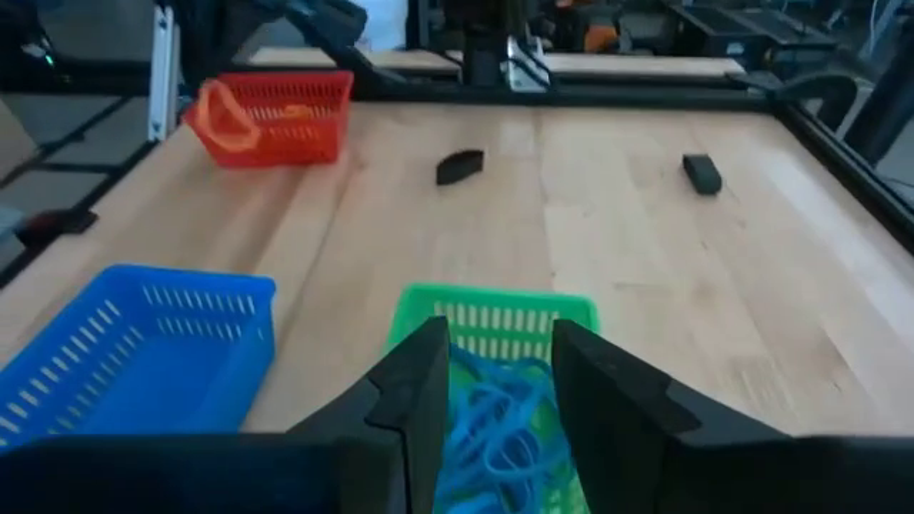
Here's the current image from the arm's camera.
The distance separating the green basket @ <491, 321> from the fingertips is 17.2 centimetres.
